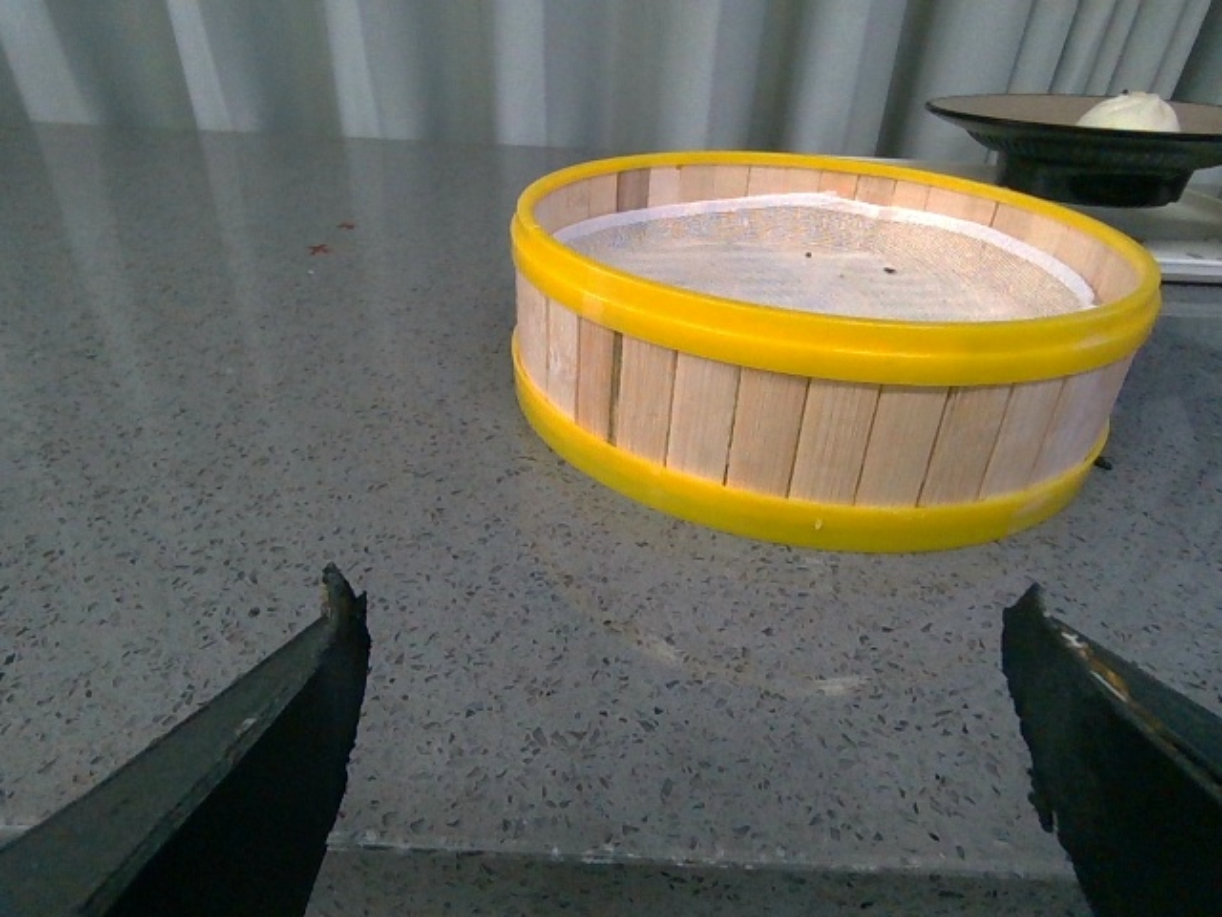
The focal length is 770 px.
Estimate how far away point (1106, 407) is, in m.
0.224
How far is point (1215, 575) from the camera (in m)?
0.214
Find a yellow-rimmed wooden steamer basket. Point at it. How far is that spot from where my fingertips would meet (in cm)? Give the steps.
Where the fingertips would meet: pixel (677, 630), depth ≈ 10.2 cm
Yellow-rimmed wooden steamer basket: pixel (833, 430), depth ≈ 19.5 cm
Ahead = object depth - fingertip depth = 19.5 - 10.2 = 9.3 cm
Right of the fingertips ≈ 4.8 cm
Down from the fingertips ≈ -3.1 cm
Total distance = √(ahead² + right² + down²) = √(9.3² + 4.8² + (-3.1)²) = 10.9 cm
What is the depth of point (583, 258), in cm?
21.4
